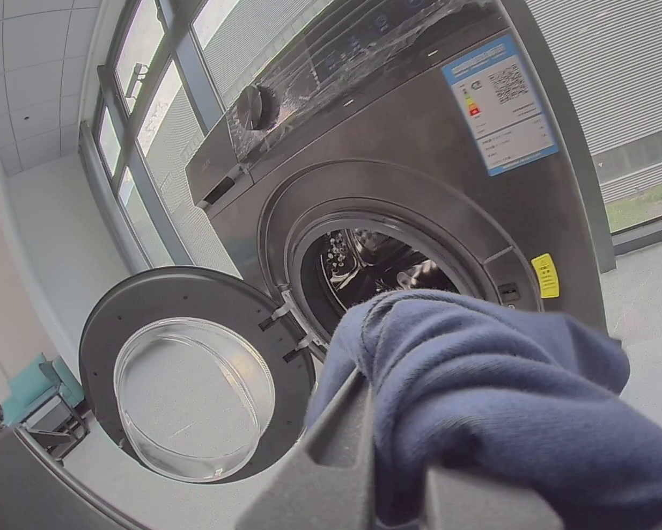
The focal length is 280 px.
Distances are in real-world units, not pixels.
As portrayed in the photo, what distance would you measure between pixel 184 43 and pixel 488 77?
1.931 metres

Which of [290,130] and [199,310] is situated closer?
[290,130]

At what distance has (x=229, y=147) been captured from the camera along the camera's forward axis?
39.5 centimetres

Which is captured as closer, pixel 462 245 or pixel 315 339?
pixel 462 245

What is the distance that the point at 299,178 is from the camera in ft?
1.172

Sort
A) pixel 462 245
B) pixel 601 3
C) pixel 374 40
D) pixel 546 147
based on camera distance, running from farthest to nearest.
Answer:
pixel 601 3 → pixel 462 245 → pixel 374 40 → pixel 546 147

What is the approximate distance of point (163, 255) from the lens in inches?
110.94

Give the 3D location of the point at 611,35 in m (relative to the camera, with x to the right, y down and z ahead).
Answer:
(0.845, -0.689, 0.382)

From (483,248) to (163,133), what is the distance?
2.461 meters

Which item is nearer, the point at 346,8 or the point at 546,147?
the point at 546,147

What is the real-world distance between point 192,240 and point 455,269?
8.382 ft

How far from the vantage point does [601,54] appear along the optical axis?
438mm

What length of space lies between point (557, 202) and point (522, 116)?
0.085m

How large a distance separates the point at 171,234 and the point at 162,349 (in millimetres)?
2521

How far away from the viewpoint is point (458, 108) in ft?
0.651

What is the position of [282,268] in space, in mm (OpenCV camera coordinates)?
(-86, 7, 501)

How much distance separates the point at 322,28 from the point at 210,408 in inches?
22.69

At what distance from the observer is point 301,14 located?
3.000ft

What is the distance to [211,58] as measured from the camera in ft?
4.335

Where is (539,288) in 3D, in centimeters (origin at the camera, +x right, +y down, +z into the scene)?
(21.4, 3.3, 24.1)

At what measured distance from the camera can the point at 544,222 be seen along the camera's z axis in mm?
206

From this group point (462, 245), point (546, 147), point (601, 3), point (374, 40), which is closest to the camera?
point (546, 147)

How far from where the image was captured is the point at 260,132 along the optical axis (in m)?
0.340
